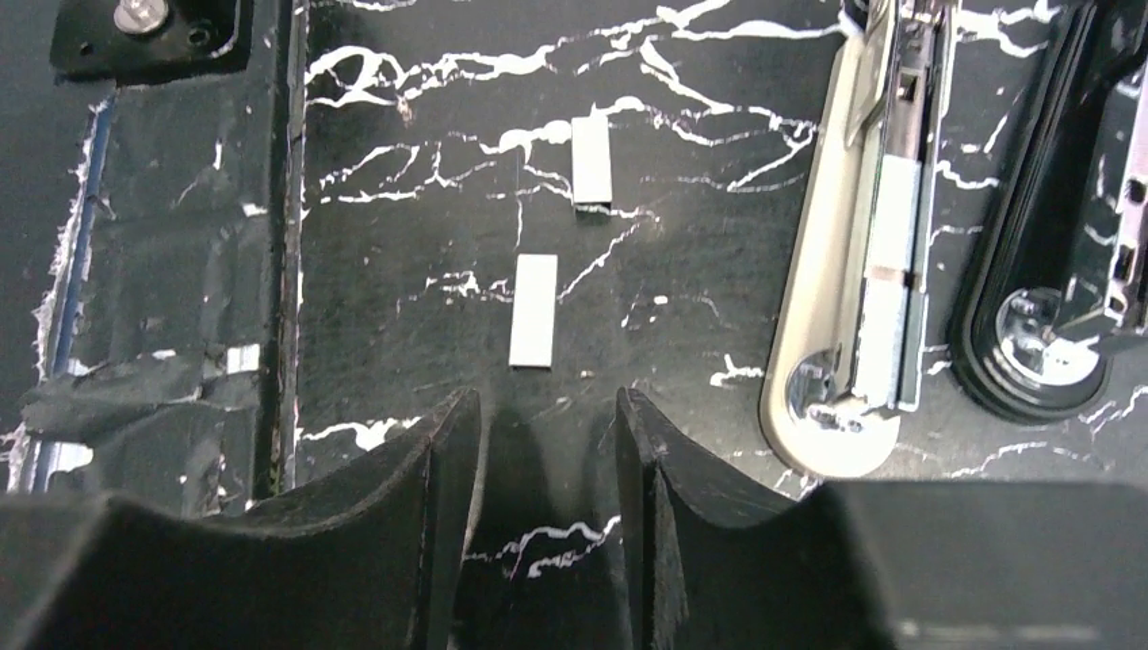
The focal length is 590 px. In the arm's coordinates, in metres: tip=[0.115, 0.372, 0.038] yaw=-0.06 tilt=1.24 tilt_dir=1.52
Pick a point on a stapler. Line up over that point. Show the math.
Stapler: at (842, 375)
Going straight down, the gripper lands at: (550, 420)
Gap right in the picture ≈ 0.075 m
Gap up in the picture ≈ 0.004 m
Picture right, in the arm's axes = (cos(yaw), sin(yaw)) = (cos(-0.06), sin(-0.06)) = (0.998, -0.060)
Picture up, in the arm's axes = (-sin(yaw), cos(yaw)) = (0.060, 0.998)
Move = gap right × picture right + gap up × picture up = 0.075 × (0.998, -0.060) + 0.004 × (0.060, 0.998) = (0.075, -0.001) m
Target = tip + move = (0.115, 0.372) + (0.075, -0.001) = (0.190, 0.371) m
Length of the move = √(0.075² + (-0.001)²) = 0.075 m
Lined up before the move (within 0.02 m)? 0.075 ≥ 0.02, so no
